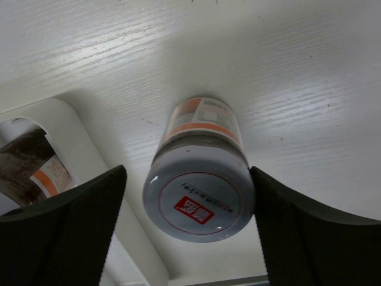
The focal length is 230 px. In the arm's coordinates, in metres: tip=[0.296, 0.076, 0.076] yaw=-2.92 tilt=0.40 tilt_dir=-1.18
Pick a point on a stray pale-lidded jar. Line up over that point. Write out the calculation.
Stray pale-lidded jar: pixel (199, 199)
Where the gripper would land: (186, 171)
Gap right in the image: about 0.011 m
Gap up in the image: about 0.007 m (measured parallel to the ground, though from here the point appears below the landing spot)
Image right, in the arm's axes = (cos(yaw), sin(yaw)) = (cos(-2.92), sin(-2.92)) = (-0.976, -0.220)
Image up, in the arm's axes = (-sin(yaw), cos(yaw)) = (0.220, -0.976)
Move = gap right * image right + gap up * image up = 0.011 * (-0.976, -0.220) + 0.007 * (0.220, -0.976) = (-0.009, -0.009) m
New position = tip + move = (0.296, 0.076) + (-0.009, -0.009) = (0.287, 0.067) m
Distance to move = sqrt((-0.009)^2 + (-0.009)^2) = 0.013 m
Lined up already (within 0.02 m)? 0.013 < 0.02, so yes
